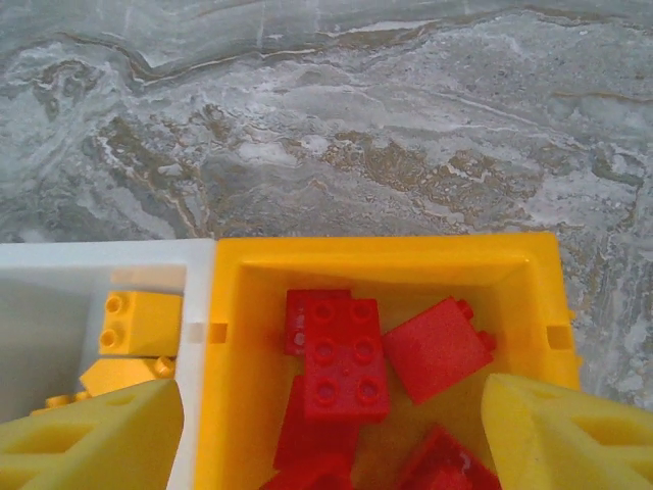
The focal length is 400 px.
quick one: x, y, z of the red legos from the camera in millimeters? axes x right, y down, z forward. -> [7, 44, 156]
